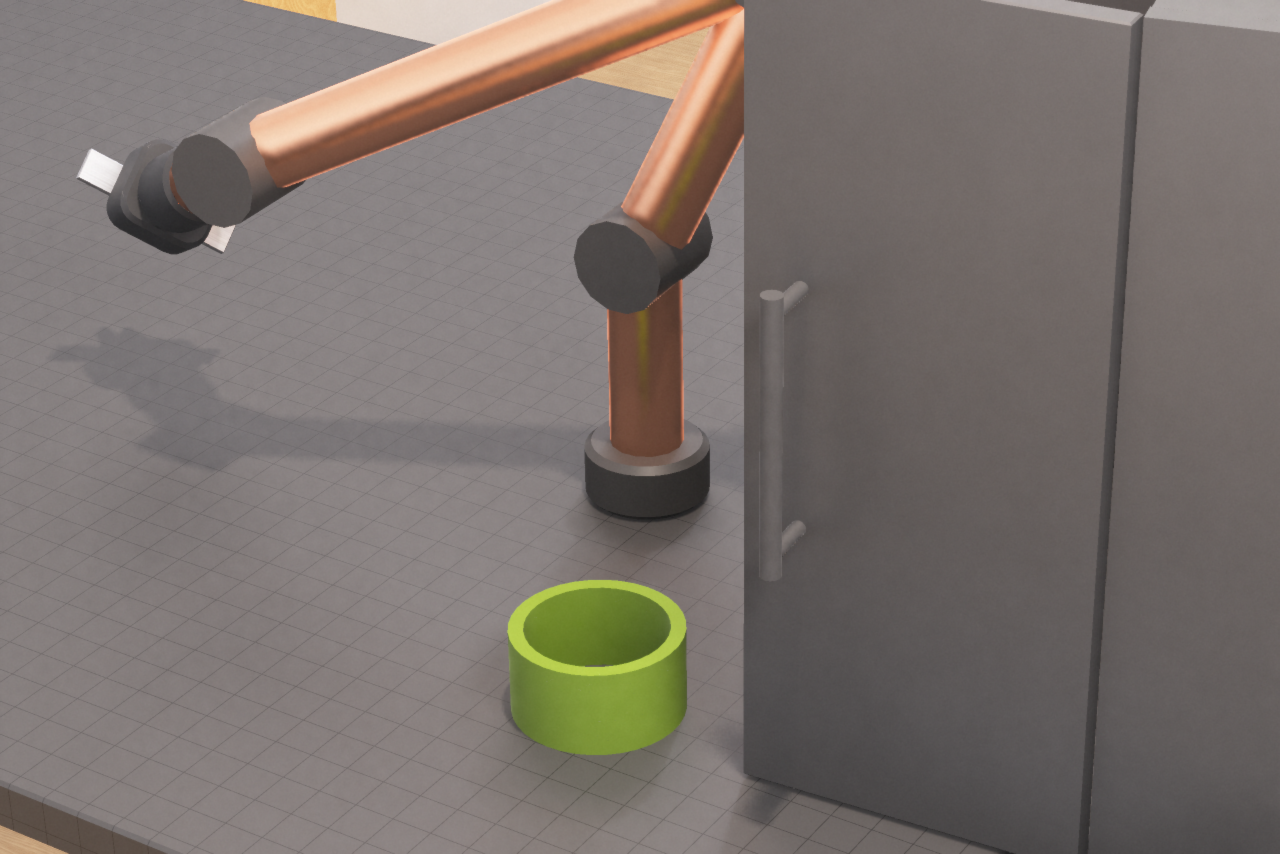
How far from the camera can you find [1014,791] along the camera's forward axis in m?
1.465

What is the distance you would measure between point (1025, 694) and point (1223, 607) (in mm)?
108

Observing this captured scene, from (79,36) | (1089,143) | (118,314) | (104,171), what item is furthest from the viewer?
(79,36)

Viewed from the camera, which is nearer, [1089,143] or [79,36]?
[1089,143]

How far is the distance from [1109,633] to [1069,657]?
22 millimetres

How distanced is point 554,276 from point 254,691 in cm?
51.5

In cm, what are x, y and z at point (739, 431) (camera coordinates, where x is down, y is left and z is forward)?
(0.3, -6.0, 186.1)

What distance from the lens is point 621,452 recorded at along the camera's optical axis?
5.801ft

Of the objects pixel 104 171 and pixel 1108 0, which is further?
pixel 104 171

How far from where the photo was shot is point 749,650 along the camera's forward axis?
1506mm

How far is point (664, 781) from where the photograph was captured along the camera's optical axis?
1.543 meters

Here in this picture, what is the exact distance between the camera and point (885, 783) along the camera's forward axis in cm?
150.1

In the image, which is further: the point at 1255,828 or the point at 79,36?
the point at 79,36

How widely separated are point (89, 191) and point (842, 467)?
36.07 inches

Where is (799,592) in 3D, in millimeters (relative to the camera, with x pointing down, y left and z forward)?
(79, -76, 1475)

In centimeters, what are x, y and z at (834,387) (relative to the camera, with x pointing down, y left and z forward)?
(-1.8, -8.9, 141.3)

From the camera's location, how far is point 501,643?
1.657 meters

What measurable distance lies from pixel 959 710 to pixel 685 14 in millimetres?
396

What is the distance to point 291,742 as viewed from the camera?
1.578 m

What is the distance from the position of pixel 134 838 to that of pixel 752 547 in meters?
0.336

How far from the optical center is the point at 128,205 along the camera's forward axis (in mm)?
1818

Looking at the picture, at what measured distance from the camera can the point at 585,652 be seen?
1633 mm

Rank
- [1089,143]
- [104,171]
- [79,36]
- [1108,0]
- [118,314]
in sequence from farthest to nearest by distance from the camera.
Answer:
[79,36], [118,314], [104,171], [1108,0], [1089,143]
